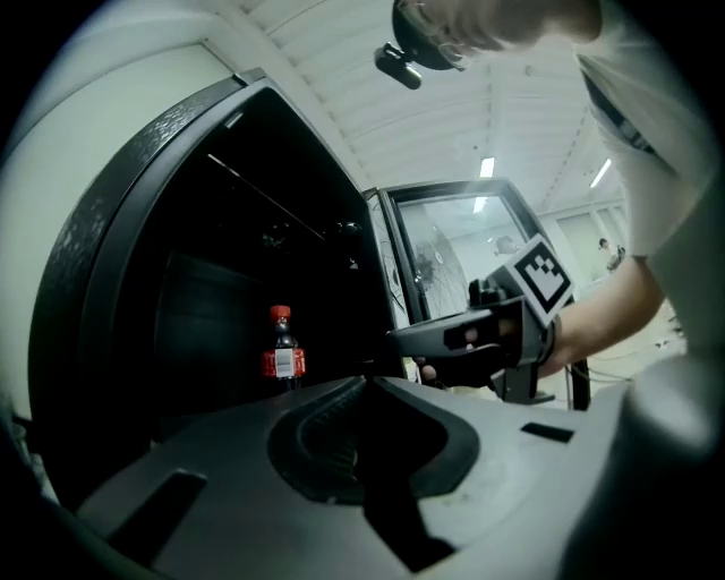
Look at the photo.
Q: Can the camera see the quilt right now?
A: No
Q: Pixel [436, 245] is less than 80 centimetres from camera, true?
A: Yes
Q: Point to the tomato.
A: Not in the image
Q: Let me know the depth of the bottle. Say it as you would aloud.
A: Twenty centimetres
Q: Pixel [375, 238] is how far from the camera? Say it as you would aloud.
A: Thirty-eight centimetres
